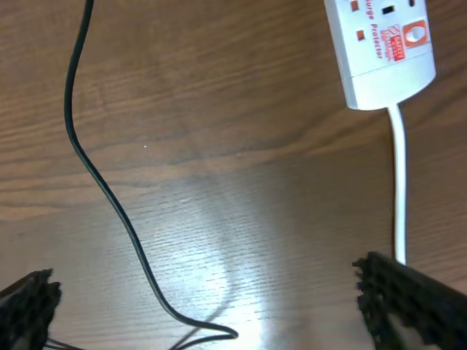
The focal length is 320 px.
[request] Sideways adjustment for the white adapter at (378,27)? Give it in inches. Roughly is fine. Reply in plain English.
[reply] I'd say 6 in right.
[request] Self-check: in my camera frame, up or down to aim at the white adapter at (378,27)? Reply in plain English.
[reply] Up, as the camera sees it.
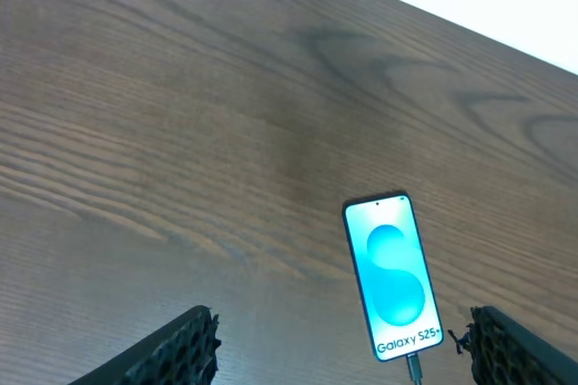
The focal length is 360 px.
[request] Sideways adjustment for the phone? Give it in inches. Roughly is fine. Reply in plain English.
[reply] I'd say 2 in right.
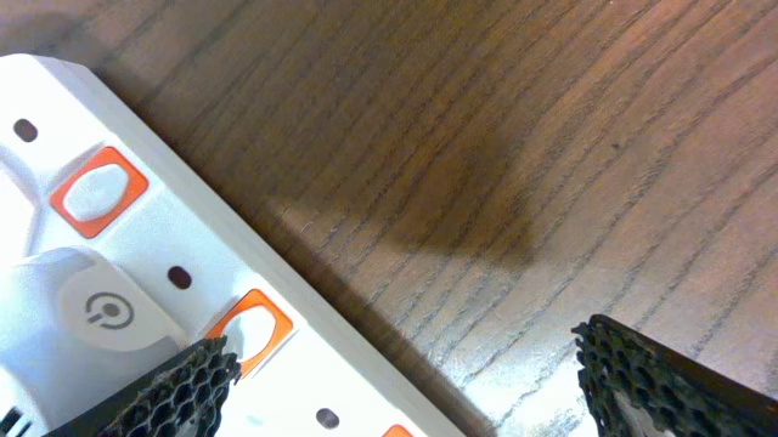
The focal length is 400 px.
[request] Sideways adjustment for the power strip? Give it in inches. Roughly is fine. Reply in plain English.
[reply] I'd say 3 in left.
